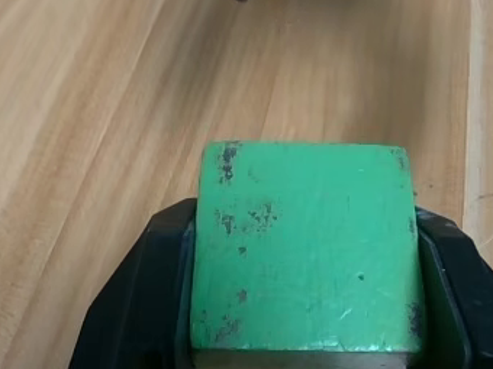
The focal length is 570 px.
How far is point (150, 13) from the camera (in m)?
0.25
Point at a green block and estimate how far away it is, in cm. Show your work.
Position in the image: (309, 293)
Endpoints: (195, 264), (418, 264)
Span in the image = 418 − 195 = 223 px
Physical span ≈ 3.8 cm
Distance from the camera = focal length × physical span ÷ span in the image = 570 × 3.8 ÷ 223 = 9.7 cm
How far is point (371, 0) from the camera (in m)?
0.27
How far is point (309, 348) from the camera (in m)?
0.09
